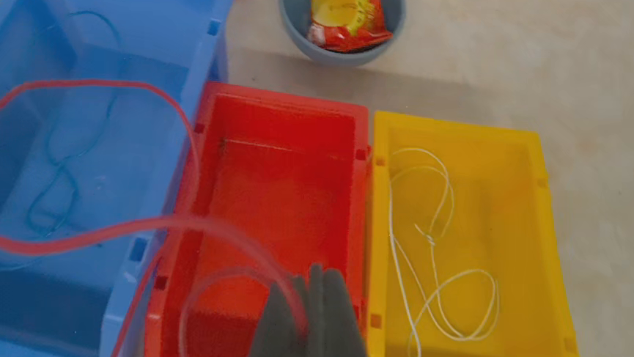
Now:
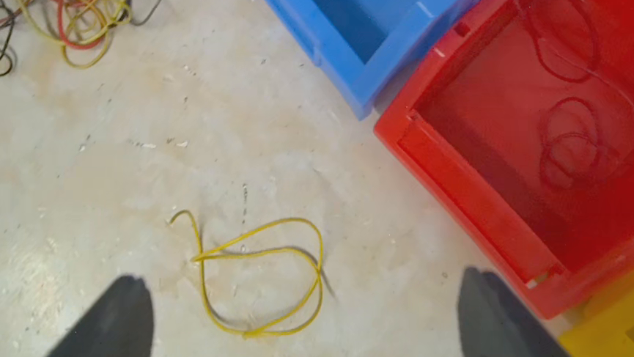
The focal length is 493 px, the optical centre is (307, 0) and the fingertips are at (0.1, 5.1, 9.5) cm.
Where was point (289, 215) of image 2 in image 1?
out of view
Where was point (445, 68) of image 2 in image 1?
[167, 317]
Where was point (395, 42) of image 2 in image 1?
[114, 324]
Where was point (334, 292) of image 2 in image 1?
out of view
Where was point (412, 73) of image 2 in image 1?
[143, 345]
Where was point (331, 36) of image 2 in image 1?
out of view
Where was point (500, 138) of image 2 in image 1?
[242, 305]
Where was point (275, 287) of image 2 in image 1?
out of view
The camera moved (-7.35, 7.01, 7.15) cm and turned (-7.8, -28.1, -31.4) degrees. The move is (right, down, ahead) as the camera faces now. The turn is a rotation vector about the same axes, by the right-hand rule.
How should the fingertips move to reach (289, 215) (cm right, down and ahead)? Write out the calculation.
Same point in image 1: out of view, so can't triangulate
Depth ≈ 28.9 cm
Right of the camera ≈ -1.0 cm
Down from the camera ≈ 11.7 cm
Offset = (right, down, depth) - fingertips = (-1.0, 11.7, 28.9) - (0.1, 5.1, 9.5) = (-1.1, 6.6, 19.4) cm
Would closing now pinch that exact spot? no
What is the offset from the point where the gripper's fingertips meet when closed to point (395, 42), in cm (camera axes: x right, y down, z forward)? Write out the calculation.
Same point in image 1: (114, 324)
Lens distortion: small, but non-square pixels can throw off triangulation
Depth ≈ 23.1 cm
Right of the camera ≈ 4.1 cm
Down from the camera ≈ 1.8 cm
Offset = (right, down, depth) - fingertips = (4.1, 1.8, 23.1) - (0.1, 5.1, 9.5) = (4.0, -3.3, 13.6) cm
Would closing now pinch that exact spot? no
